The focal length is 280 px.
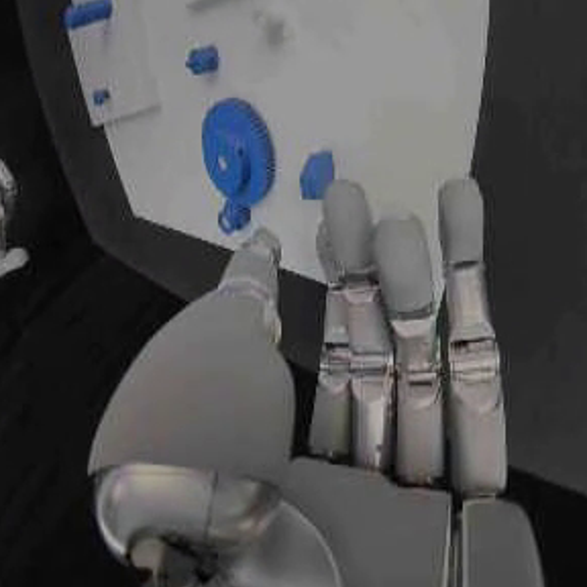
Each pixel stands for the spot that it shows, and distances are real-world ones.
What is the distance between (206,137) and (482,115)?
0.169 m

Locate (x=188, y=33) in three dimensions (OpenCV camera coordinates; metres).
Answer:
(-0.074, -0.145, 0.156)

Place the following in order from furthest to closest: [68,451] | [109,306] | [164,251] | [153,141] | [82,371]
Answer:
1. [109,306]
2. [82,371]
3. [68,451]
4. [164,251]
5. [153,141]

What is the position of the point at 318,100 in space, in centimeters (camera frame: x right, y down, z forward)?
(1.4, -8.7, 14.3)

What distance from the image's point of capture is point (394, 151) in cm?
13.7

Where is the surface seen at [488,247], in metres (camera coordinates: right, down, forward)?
(0.111, -0.022, 0.135)

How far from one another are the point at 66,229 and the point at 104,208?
3.448 feet

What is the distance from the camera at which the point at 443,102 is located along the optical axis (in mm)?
109

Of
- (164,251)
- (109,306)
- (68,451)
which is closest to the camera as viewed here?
(164,251)

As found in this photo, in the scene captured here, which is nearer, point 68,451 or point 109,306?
point 68,451

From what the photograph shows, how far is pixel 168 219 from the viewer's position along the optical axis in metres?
0.306

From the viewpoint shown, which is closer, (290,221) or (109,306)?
(290,221)

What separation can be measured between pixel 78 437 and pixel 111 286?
0.554 meters

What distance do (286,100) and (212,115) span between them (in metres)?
0.053

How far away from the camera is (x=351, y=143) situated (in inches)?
5.83

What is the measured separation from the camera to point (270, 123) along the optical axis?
0.167 metres

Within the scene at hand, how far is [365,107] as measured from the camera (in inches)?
5.19

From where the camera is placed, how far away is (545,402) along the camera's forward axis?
15.6cm

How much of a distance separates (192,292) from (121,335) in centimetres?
60.0

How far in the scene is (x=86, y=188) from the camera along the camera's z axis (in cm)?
45.5

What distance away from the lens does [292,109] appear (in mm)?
155

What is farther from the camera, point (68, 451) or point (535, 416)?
point (68, 451)

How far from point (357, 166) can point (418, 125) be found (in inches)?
1.62
